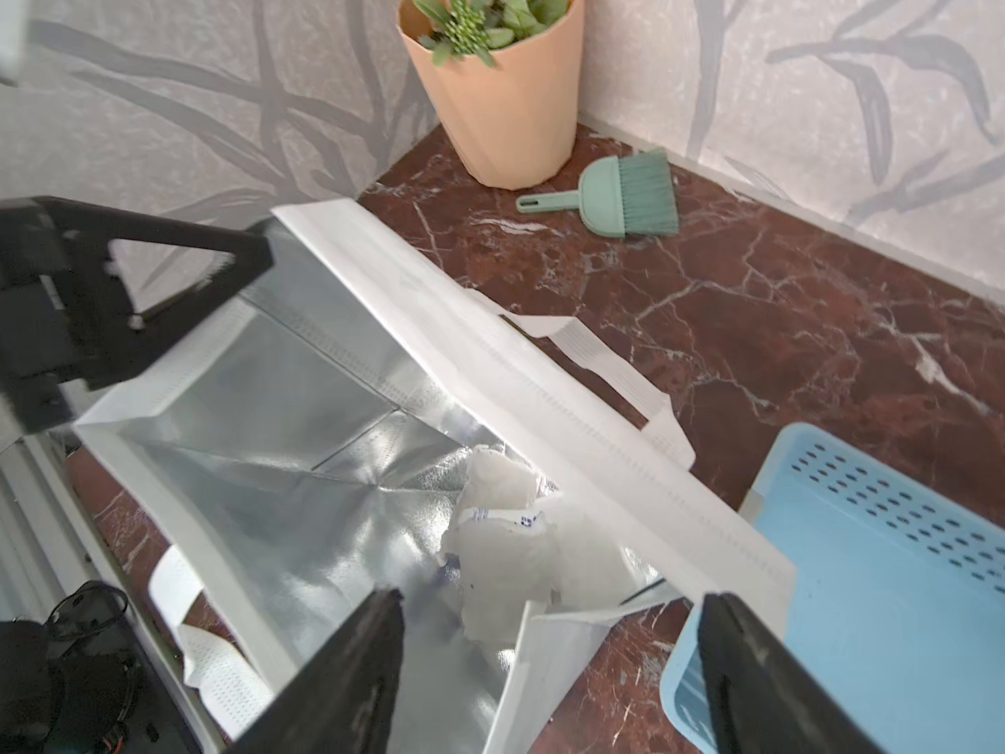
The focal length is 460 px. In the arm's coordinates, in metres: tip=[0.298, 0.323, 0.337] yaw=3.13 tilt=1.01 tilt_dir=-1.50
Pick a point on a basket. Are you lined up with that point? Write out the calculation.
Basket: pixel (973, 572)
Spot straight below the gripper: (604, 637)
Gap right in the picture ≈ 0.278 m
Gap up in the picture ≈ 0.040 m
Picture right, in the arm's axes = (cos(yaw), sin(yaw)) = (cos(3.13), sin(3.13)) = (-1.000, 0.012)
Picture up, in the arm's axes = (-sin(yaw), cos(yaw)) = (-0.012, -1.000)
Move = gap right × picture right + gap up × picture up = 0.278 × (-1.000, 0.012) + 0.040 × (-0.012, -1.000) = (-0.278, -0.037) m
Target = tip + move = (0.298, 0.323) + (-0.278, -0.037) = (0.020, 0.286) m
Length of the move = √((-0.278)² + (-0.037)²) = 0.280 m
Lined up (within 0.02 m)? 0.280 ≥ 0.02, so no
